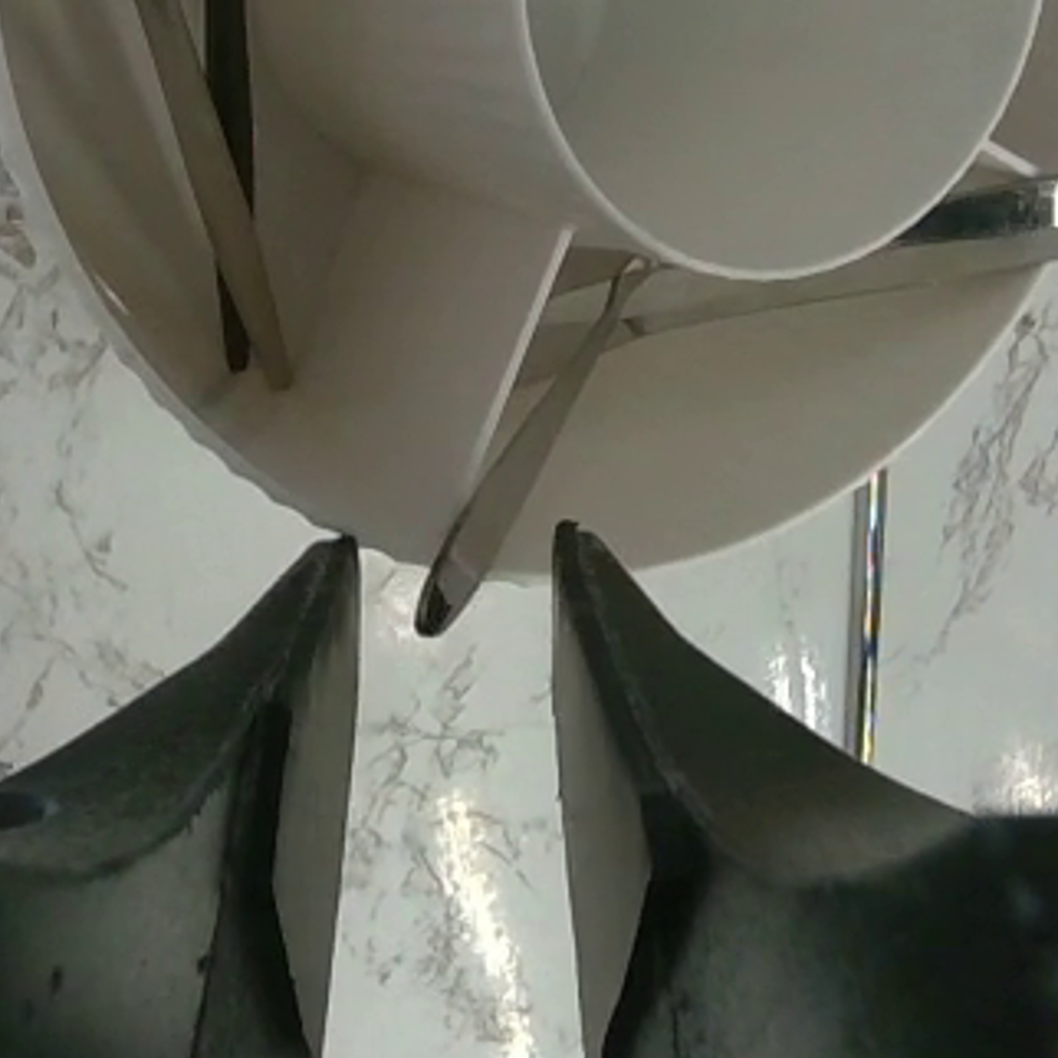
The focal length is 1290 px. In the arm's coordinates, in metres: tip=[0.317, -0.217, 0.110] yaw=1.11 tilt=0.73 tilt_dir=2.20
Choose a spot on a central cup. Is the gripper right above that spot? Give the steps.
Central cup: pixel (691, 1)
Spot straight below the gripper: (447, 555)
Error right in the image ≈ 0.057 m
Error up in the image ≈ 0.065 m
Image right, in the arm's axes = (cos(yaw), sin(yaw)) = (cos(1.11), sin(1.11)) = (0.445, 0.896)
Image up, in the arm's axes = (-sin(yaw), cos(yaw)) = (-0.896, 0.445)
Move = error right × image right + error up × image up = 0.057 × (0.445, 0.896) + 0.065 × (-0.896, 0.445) = (-0.033, 0.080) m
Goal = tip + move = (0.317, -0.217) + (-0.033, 0.080) = (0.284, -0.137) m
Length of the move = √((-0.033)² + 0.080²) = 0.087 m
Lined up (within 0.02 m)? 0.087 ≥ 0.02, so no
